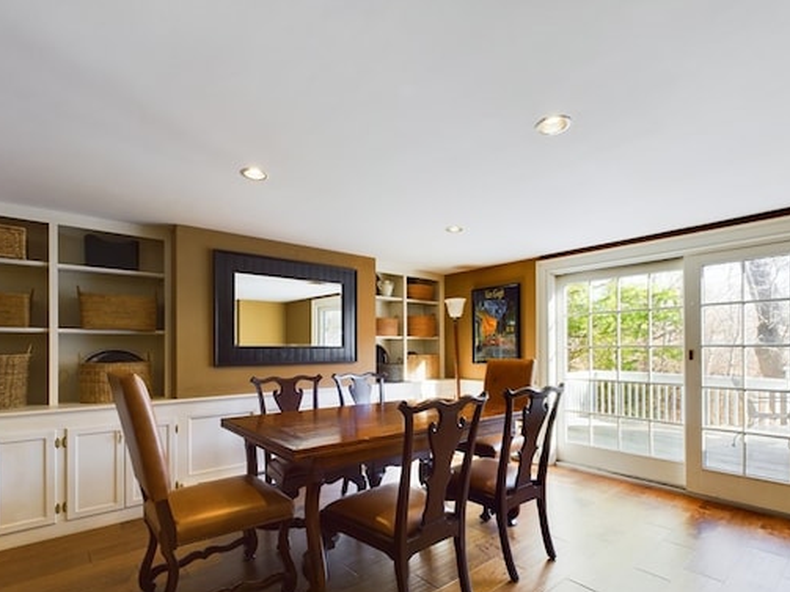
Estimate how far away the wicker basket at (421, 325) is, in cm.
509.8
